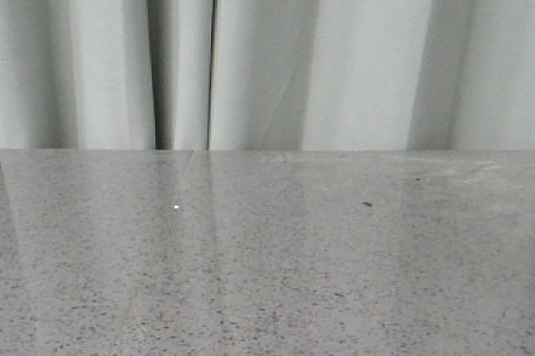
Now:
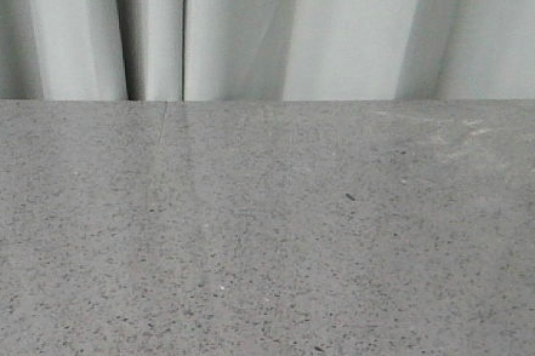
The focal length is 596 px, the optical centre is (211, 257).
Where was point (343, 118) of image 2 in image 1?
[359, 159]
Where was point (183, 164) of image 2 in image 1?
[206, 184]
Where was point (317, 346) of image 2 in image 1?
[337, 292]
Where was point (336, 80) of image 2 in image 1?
[351, 134]
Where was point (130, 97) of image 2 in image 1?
[159, 148]
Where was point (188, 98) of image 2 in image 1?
[213, 148]
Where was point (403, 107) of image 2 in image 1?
[415, 154]
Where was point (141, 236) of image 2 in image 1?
[163, 224]
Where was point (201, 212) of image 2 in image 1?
[223, 211]
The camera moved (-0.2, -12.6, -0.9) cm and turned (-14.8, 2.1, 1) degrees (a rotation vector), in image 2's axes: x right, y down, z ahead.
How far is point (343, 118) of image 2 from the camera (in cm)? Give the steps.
Match in image 1: (359, 159)
Lens distortion: small
With the camera's turn undone = (359, 159) rotated by (14.8, -2.1, -1) degrees = (344, -11)
Parallax in y = -11 - 118 = -129 px
Pixels from centre = -11 - 257 = -268 px
Depth = (focal length × move down - pixels from centre × move ahead) / parallax = (596 × (-12.6) - (-268) × (-0.9)) / (-129) = (-7509.6 - 241.2) / (-129) = -7750.8 / (-129) = 60.1 cm
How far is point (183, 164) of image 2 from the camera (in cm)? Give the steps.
Match in image 1: (206, 184)
Lens distortion: small
With the camera's turn undone = (206, 184) rotated by (14.8, -2.1, -1) degrees = (180, 19)
Parallax in y = 19 - 164 = -145 px
Pixels from centre = 19 - 257 = -238 px
Depth = (focal length × move down - pixels from centre × move ahead) / parallax = (596 × (-12.6) - (-238) × (-0.9)) / (-145) = (-7509.6 - 214.2) / (-145) = -7723.8 / (-145) = 53.3 cm
